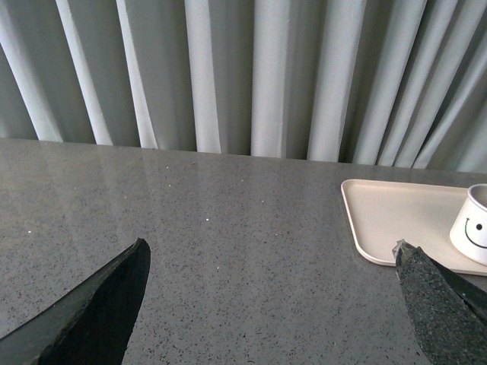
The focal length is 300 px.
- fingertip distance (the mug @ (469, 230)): 43.9 centimetres
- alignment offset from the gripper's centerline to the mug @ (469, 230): right 30.5 centimetres and down 19.0 centimetres
